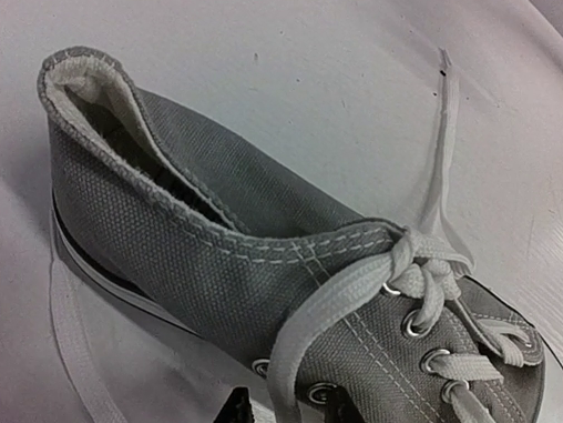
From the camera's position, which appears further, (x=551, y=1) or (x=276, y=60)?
(x=551, y=1)

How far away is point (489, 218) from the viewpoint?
203mm

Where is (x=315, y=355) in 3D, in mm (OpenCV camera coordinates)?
(8, 36, 89)

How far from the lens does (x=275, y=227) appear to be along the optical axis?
0.104 meters

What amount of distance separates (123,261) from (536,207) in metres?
0.265

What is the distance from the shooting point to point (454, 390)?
0.100 m

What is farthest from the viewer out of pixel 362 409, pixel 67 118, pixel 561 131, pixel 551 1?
pixel 551 1

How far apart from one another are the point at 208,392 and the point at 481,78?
0.937 ft

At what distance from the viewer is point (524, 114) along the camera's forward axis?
26.9cm

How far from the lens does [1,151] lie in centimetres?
12.0

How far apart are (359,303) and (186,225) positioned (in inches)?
1.69

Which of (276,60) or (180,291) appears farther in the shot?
(276,60)

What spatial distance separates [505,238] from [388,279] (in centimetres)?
15.8

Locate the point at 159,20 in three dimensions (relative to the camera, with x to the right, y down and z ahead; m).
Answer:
(-0.062, -0.095, 0.167)

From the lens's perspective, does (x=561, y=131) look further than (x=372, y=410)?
Yes

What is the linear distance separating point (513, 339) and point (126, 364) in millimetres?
144

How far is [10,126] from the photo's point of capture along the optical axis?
12.4 cm

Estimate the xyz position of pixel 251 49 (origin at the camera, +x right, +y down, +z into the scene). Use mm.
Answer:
(-16, -83, 181)

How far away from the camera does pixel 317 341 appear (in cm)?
8.8

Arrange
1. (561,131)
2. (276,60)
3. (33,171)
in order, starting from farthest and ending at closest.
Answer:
(561,131) → (276,60) → (33,171)

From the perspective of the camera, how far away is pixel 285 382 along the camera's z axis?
0.087 meters

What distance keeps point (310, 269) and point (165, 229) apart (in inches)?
1.35

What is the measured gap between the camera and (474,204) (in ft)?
0.661
